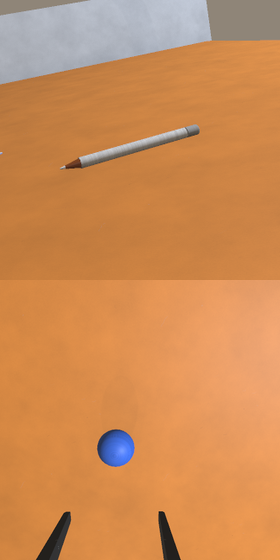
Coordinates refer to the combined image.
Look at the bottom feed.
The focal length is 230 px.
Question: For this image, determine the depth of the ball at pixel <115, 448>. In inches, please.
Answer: 9.0 in

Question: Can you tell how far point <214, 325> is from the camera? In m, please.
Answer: 0.234 m

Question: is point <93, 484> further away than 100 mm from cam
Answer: yes

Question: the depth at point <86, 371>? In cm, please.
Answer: 24.3 cm

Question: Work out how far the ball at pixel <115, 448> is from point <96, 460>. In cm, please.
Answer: 5.7 cm

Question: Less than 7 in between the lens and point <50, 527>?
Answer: no

